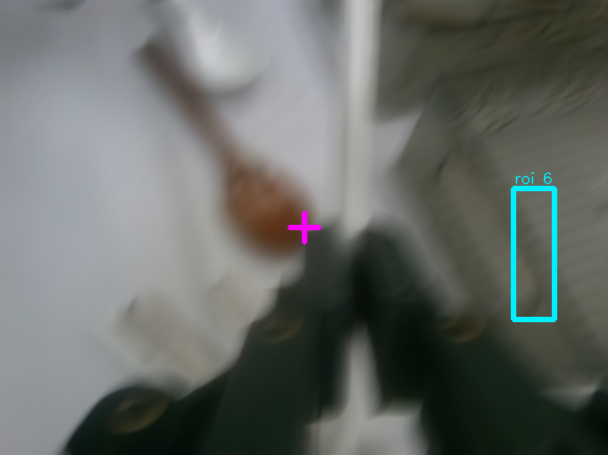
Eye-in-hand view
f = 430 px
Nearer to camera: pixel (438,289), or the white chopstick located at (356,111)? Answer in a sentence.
The white chopstick located at (356,111) is nearer the lens.

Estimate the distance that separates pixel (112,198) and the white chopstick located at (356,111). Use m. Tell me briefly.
Looks like 0.205 metres.

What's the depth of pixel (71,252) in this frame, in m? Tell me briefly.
Depth: 0.234 metres.

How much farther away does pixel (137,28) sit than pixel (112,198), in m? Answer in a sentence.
My estimate is 0.050 metres.

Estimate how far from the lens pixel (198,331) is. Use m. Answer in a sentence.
The camera is 0.224 metres from pixel (198,331).

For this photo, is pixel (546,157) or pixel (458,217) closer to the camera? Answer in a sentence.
Pretty sure it's pixel (458,217).

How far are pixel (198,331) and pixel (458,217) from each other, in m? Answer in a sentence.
I get 0.149 metres.

